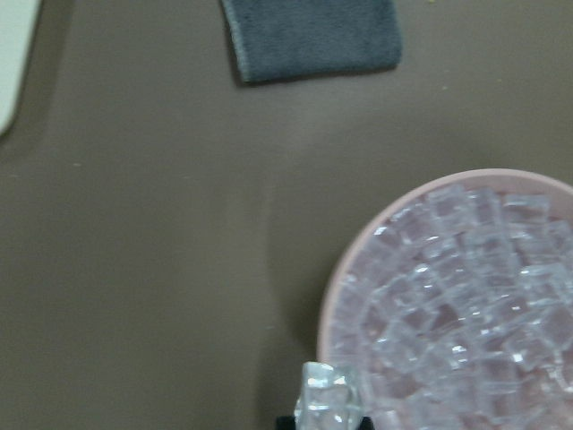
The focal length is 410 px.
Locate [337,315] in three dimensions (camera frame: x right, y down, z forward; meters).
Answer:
(0.029, 0.058, 0.236)

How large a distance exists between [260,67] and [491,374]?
0.844 feet

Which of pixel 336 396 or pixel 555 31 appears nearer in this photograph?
pixel 336 396

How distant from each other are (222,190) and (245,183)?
18 millimetres

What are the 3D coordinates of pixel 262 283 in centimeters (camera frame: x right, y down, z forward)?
(-1.8, 5.1, 30.3)

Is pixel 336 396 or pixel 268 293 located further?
pixel 268 293

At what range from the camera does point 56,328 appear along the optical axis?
0.286m

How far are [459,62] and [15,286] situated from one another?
364 millimetres

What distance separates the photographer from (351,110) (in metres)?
0.312

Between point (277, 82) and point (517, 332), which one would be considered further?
point (277, 82)

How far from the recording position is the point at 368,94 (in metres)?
0.314

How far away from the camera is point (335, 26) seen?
0.301m

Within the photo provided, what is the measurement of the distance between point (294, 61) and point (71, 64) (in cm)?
15.6

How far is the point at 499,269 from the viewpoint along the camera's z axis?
25.9cm

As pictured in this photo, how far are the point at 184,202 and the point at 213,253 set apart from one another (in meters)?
0.042

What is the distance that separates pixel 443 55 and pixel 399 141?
77 millimetres

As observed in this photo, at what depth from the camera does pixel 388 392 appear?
26.1 cm

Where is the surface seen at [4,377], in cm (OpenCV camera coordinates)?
(-19.4, 11.2, 28.2)

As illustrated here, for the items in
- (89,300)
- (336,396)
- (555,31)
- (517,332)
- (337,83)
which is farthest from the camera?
(555,31)

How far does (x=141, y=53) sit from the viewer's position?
0.966ft

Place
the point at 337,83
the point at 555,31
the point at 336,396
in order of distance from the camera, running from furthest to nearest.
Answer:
the point at 555,31 > the point at 337,83 > the point at 336,396

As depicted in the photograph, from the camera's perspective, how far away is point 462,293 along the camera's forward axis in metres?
0.266

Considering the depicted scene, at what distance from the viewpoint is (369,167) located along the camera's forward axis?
1.028ft
